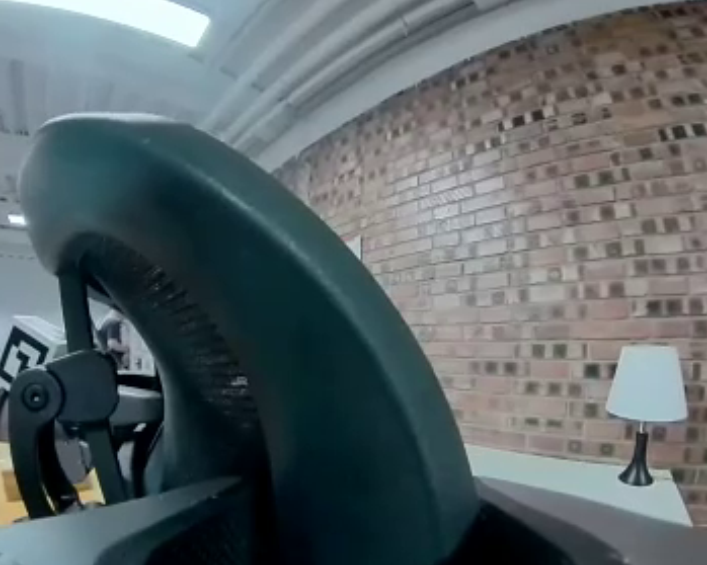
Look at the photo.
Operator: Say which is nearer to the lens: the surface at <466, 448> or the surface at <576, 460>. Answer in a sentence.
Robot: Between the surface at <466, 448> and the surface at <576, 460>, the one closer to the camera is the surface at <576, 460>.
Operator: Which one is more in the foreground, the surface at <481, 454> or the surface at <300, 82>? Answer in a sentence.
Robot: Depth-wise, of the surface at <481, 454> and the surface at <300, 82>, the nearer is the surface at <481, 454>.
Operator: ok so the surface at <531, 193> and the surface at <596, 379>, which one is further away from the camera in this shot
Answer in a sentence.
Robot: Ranking the surface at <531, 193> and the surface at <596, 379> by depth, the farther comes out as the surface at <531, 193>.
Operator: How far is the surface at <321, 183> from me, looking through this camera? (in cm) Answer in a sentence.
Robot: The estimated depth of the surface at <321, 183> from the camera is 179.5 centimetres.
